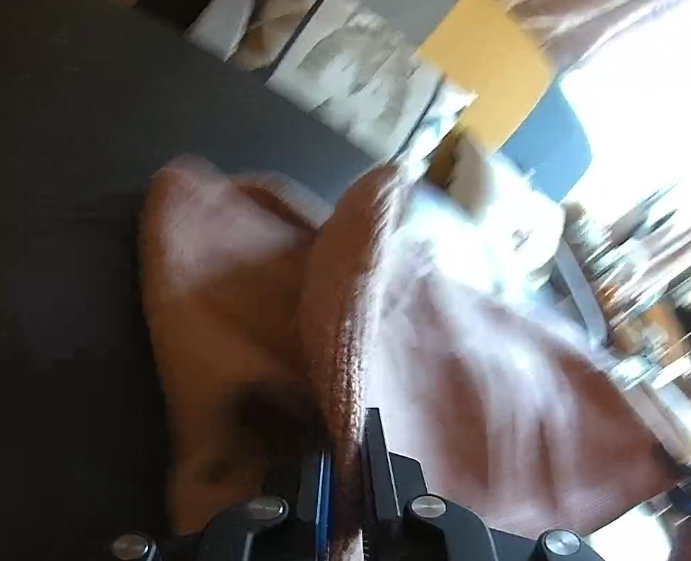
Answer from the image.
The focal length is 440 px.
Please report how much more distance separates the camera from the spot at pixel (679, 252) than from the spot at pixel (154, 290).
1544 mm
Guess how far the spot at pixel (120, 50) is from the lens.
309 mm
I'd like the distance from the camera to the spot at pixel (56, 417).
140 mm
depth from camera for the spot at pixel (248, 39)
737 mm
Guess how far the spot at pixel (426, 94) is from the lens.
897 mm
